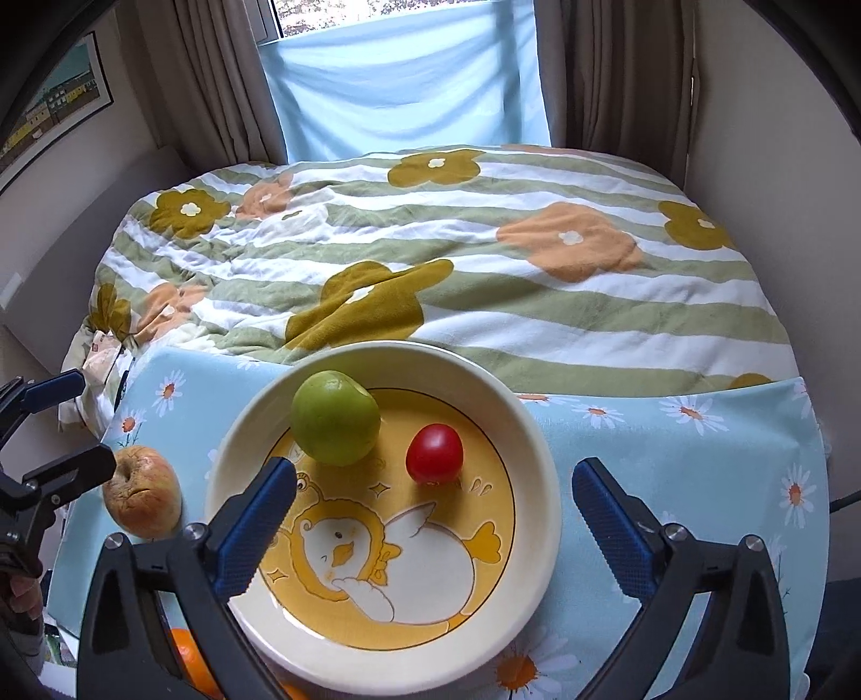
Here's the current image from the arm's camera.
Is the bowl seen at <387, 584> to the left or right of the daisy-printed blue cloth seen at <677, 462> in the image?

left

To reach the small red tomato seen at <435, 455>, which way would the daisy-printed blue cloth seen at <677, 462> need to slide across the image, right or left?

left

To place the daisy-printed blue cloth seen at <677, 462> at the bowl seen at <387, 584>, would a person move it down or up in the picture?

down

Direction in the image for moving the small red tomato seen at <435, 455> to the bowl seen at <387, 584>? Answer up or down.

down

